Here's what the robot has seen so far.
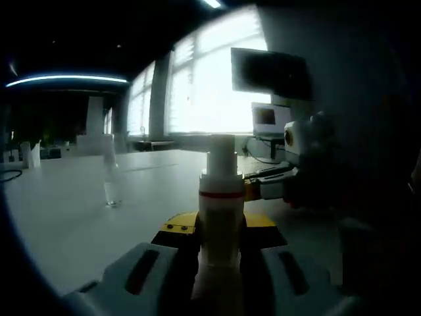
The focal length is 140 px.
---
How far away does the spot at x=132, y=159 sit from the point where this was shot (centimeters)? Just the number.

65.4

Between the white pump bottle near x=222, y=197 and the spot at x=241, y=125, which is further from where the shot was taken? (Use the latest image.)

spot at x=241, y=125

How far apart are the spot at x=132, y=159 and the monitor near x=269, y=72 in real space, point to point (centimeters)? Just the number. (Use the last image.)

109.3

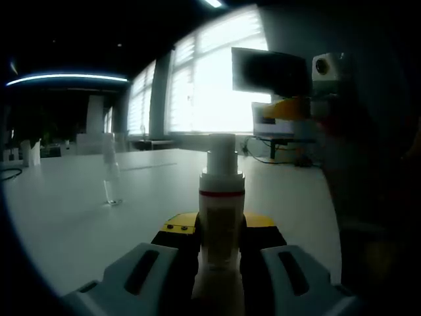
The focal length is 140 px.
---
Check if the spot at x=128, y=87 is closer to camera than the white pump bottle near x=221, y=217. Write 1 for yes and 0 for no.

0

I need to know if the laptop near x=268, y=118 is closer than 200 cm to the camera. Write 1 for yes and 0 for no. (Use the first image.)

1

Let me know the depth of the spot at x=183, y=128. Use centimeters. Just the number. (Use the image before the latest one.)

208.9

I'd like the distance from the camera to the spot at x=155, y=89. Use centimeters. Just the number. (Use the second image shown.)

260.9

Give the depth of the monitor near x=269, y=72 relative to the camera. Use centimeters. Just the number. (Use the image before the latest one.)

87.4

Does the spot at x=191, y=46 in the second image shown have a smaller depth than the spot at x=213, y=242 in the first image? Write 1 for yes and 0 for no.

0

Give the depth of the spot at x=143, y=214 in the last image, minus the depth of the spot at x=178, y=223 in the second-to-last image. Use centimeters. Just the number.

8.0

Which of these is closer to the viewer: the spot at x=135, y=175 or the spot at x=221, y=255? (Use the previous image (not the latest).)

spot at x=221, y=255

